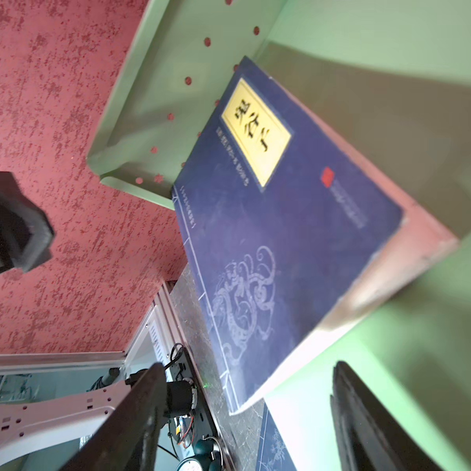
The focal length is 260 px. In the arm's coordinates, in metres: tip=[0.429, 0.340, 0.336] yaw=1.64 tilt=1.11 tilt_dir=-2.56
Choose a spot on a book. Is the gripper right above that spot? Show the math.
Book: pixel (307, 238)
Going straight down, the gripper lands at: (313, 377)
Offset right in the image ≈ 0.020 m, ignoring height (the point only appears left of the landing spot because of the viewpoint)
Offset up in the image ≈ 0.053 m
Image right, in the arm's axes = (cos(yaw), sin(yaw)) = (cos(1.64), sin(1.64)) = (-0.069, 0.998)
Image up, in the arm's axes = (-sin(yaw), cos(yaw)) = (-0.998, -0.069)
Move = offset right * image right + offset up * image up = 0.020 * (-0.069, 0.998) + 0.053 * (-0.998, -0.069) = (-0.054, 0.016) m
Target = tip + move = (0.429, 0.340) + (-0.054, 0.016) = (0.375, 0.356) m
Distance to move = sqrt((-0.054)^2 + 0.016^2) = 0.056 m
Lined up (within 0.02 m)? 0.056 >= 0.02, so no
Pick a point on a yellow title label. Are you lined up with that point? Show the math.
Yellow title label: pixel (260, 133)
Going straight down, the gripper lands at: (313, 377)
Offset right in the image ≈ -0.006 m
Offset up in the image ≈ 0.127 m
Image right, in the arm's axes = (cos(yaw), sin(yaw)) = (cos(1.64), sin(1.64)) = (-0.069, 0.998)
Image up, in the arm's axes = (-sin(yaw), cos(yaw)) = (-0.998, -0.069)
Move = offset right * image right + offset up * image up = -0.006 * (-0.069, 0.998) + 0.127 * (-0.998, -0.069) = (-0.126, -0.015) m
Target = tip + move = (0.429, 0.340) + (-0.126, -0.015) = (0.303, 0.325) m
Distance to move = sqrt((-0.126)^2 + (-0.015)^2) = 0.127 m
Lined up (within 0.02 m)? 0.127 >= 0.02, so no
